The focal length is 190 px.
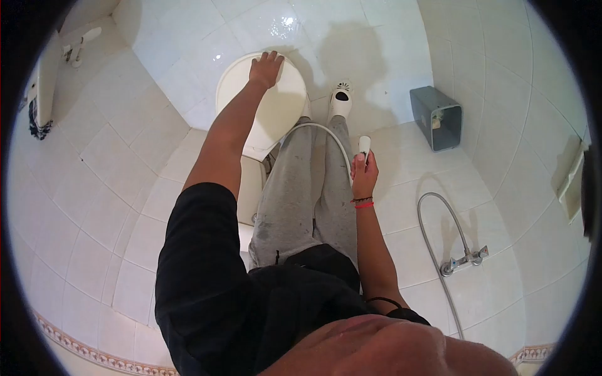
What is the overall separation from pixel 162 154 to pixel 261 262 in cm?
92.2

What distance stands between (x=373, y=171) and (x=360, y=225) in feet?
0.49

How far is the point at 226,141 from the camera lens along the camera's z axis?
12.46 inches

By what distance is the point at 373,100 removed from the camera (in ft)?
3.38

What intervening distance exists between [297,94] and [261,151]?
1.097ft

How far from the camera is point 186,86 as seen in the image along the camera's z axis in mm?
981

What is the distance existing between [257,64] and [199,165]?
40.1cm

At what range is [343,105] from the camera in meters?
1.02

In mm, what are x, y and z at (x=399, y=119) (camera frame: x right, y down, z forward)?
(624, -466, 1065)

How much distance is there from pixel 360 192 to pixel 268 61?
480 millimetres

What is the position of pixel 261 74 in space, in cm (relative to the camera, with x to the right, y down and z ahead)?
(-11.7, -33.8, 46.9)

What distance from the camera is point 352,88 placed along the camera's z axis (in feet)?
3.26

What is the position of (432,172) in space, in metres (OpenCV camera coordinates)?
(0.697, -0.108, 0.861)

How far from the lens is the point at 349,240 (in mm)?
584

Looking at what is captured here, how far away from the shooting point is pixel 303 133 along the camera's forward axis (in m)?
0.95

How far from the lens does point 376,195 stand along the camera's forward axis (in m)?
0.90

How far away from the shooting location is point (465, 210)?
643mm

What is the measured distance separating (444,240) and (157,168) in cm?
147.3
